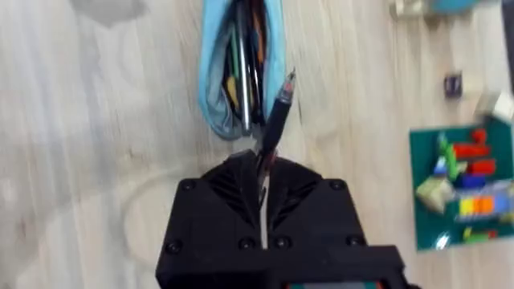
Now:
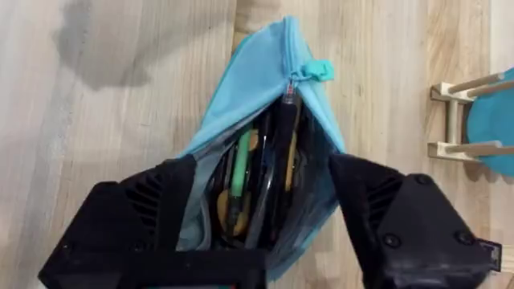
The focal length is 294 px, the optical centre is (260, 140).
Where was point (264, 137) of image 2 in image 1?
[250, 26]
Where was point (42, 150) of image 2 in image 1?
[88, 85]
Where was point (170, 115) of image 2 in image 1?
[173, 34]
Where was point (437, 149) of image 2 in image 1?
[396, 5]
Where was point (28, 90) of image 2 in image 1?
[61, 42]
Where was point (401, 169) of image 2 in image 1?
[370, 34]
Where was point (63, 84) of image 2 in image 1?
[85, 31]
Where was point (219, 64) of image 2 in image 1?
out of view
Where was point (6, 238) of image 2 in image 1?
[87, 153]
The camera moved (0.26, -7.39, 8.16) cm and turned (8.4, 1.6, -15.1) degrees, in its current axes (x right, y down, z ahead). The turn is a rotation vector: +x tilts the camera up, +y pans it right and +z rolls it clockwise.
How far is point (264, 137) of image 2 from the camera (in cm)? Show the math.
In image 1: (250, 26)
Lens distortion: small
Without the rotation = (250, 26) rotated by (-8.4, -1.6, 15.1) degrees = (266, 73)
Shift in y = 73 - 137 = -64 px
Pixels from centre = 73 - 140 = -67 px
Depth = (focal length * move down - pixels from centre * move ahead) / shift = (294 * (-7.39) - (-67) * 8.16) / (-64) = (-2172.66 - (-546.72)) / (-64) = -1625.94 / (-64) = 25.4 cm
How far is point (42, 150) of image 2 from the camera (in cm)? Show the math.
In image 1: (88, 85)
Lens distortion: small
Without the rotation = (88, 85) rotated by (-8.4, -1.6, 15.1) degrees = (96, 85)
Shift in y = 85 - 150 = -65 px
Pixels from centre = 85 - 140 = -55 px
Depth = (focal length * move down - pixels from centre * move ahead) / shift = (294 * (-7.39) - (-55) * 8.16) / (-65) = (-2172.66 - (-448.8)) / (-65) = -1723.86 / (-65) = 26.5 cm
